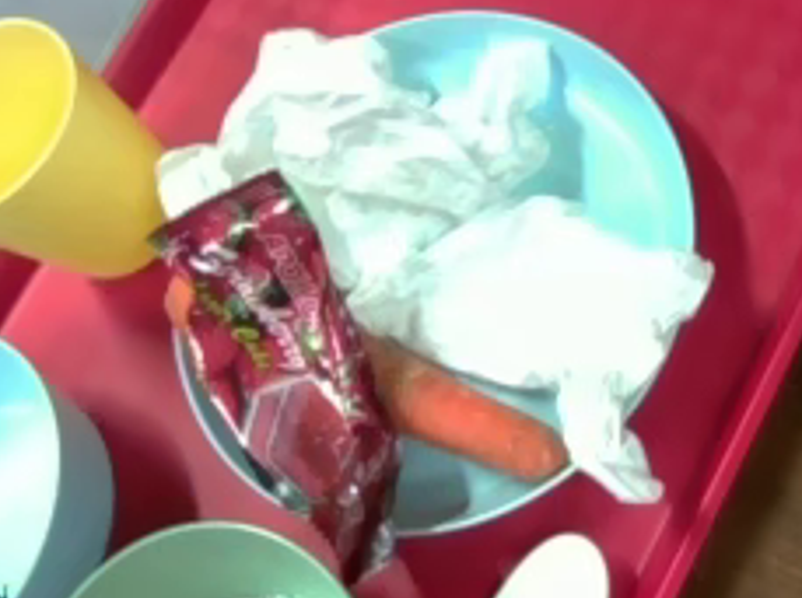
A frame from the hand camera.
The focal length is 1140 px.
What's the grasp width for the red wrapper? In m, please. 0.049
Let me know the length of the red wrapper. In m, please. 0.120
